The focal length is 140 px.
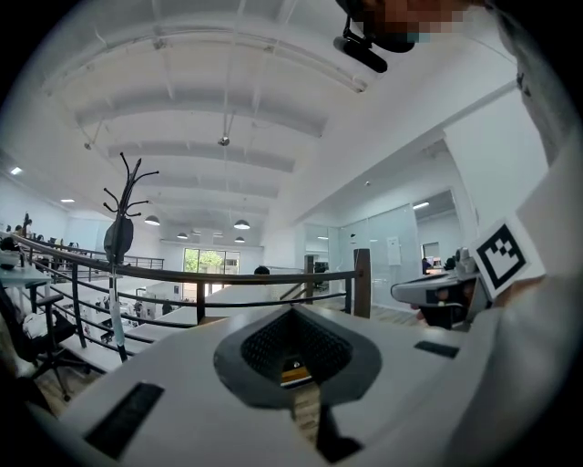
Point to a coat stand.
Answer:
(121, 232)

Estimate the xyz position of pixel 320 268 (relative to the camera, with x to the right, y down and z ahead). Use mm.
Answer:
(930, 1068, 4455)

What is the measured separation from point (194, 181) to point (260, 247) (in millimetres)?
4023

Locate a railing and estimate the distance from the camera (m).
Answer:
(182,275), 0.850 m

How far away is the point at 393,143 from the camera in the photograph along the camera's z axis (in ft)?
3.69

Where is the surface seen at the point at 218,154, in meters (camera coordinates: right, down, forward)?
(-2.020, -2.240, 3.180)

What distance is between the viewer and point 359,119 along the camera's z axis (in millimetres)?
1548

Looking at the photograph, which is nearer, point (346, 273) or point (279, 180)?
point (346, 273)

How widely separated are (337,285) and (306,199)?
284.8cm

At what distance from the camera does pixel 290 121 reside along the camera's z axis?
7.579 ft

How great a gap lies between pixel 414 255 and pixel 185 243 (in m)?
8.73

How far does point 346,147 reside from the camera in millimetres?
1843

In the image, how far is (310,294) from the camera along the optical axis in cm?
279.1

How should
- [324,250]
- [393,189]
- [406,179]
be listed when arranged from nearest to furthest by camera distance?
[406,179]
[393,189]
[324,250]

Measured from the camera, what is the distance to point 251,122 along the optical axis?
2375 mm

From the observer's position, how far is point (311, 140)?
285.6 centimetres

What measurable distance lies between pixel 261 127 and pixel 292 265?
11.786 ft

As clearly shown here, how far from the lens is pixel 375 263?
339.1cm

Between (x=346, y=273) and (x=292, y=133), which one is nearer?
(x=346, y=273)
